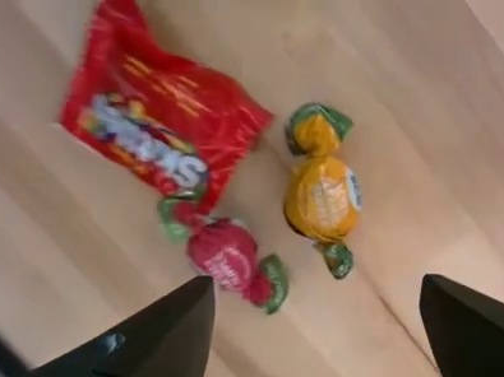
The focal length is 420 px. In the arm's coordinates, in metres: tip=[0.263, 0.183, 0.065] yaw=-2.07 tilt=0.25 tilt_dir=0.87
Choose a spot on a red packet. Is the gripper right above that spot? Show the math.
Red packet: pixel (157, 108)
Spot straight below the gripper: (350, 237)
Offset right in the picture ≈ -0.077 m
Offset up in the picture ≈ 0.045 m
Picture right, in the arm's axes = (cos(yaw), sin(yaw)) = (cos(-2.07), sin(-2.07)) = (-0.479, -0.878)
Picture up, in the arm's axes = (-sin(yaw), cos(yaw)) = (0.878, -0.479)
Move = offset right · picture right + offset up · picture up = -0.077 · (-0.479, -0.878) + 0.045 · (0.878, -0.479) = (0.076, 0.046) m
Goal = tip + move = (0.263, 0.183) + (0.076, 0.046) = (0.339, 0.229) m
Length of the move = √(0.076² + 0.046²) = 0.089 m
Lined up (within 0.02 m)? 0.089 ≥ 0.02, so no
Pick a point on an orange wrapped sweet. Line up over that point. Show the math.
Orange wrapped sweet: pixel (323, 198)
Spot straight below the gripper: (350, 237)
Offset right in the picture ≈ -0.010 m
Offset up in the picture ≈ 0.015 m
Picture right, in the arm's axes = (cos(yaw), sin(yaw)) = (cos(-2.07), sin(-2.07)) = (-0.479, -0.878)
Picture up, in the arm's axes = (-sin(yaw), cos(yaw)) = (0.878, -0.479)
Move = offset right · picture right + offset up · picture up = -0.010 · (-0.479, -0.878) + 0.015 · (0.878, -0.479) = (0.018, 0.002) m
Goal = tip + move = (0.263, 0.183) + (0.018, 0.002) = (0.281, 0.185) m
Length of the move = √(0.018² + 0.002²) = 0.018 m
Lined up before the move (within 0.02 m)? 0.018 < 0.02, so yes
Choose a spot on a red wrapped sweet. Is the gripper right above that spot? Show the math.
Red wrapped sweet: pixel (225, 255)
Spot straight below the gripper: (350, 237)
Offset right in the picture ≈ -0.048 m
Offset up in the picture ≈ -0.010 m
Picture right, in the arm's axes = (cos(yaw), sin(yaw)) = (cos(-2.07), sin(-2.07)) = (-0.479, -0.878)
Picture up, in the arm's axes = (-sin(yaw), cos(yaw)) = (0.878, -0.479)
Move = offset right · picture right + offset up · picture up = -0.048 · (-0.479, -0.878) + (-0.010) · (0.878, -0.479) = (0.014, 0.047) m
Goal = tip + move = (0.263, 0.183) + (0.014, 0.047) = (0.277, 0.230) m
Length of the move = √(0.014² + 0.047²) = 0.049 m
Lined up (within 0.02 m)? 0.049 ≥ 0.02, so no
